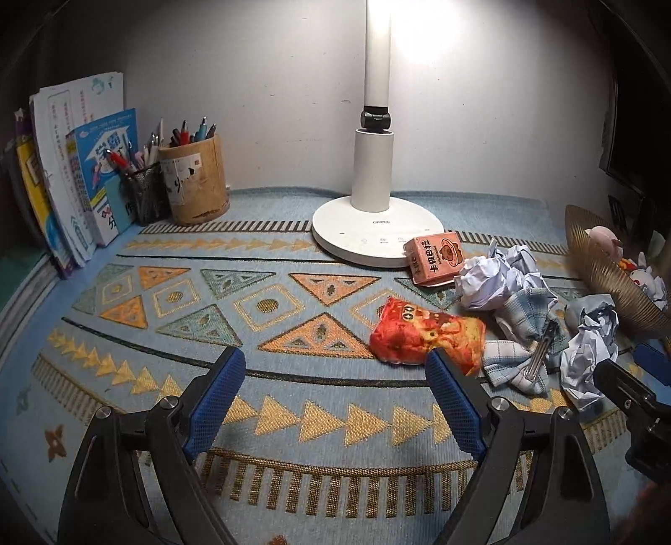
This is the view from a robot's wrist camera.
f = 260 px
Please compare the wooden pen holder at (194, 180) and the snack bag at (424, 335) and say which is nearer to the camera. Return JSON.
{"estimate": "snack bag"}
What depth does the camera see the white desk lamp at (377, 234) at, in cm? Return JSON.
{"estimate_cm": 26.9}
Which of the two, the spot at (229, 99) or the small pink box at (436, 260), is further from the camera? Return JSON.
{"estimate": "spot at (229, 99)"}
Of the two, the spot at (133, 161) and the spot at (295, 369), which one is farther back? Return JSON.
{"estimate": "spot at (133, 161)"}
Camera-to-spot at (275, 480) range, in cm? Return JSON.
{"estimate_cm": 10.7}
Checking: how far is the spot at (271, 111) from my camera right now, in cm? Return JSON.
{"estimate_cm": 31.0}
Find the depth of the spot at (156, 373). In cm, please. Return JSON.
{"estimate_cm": 15.4}
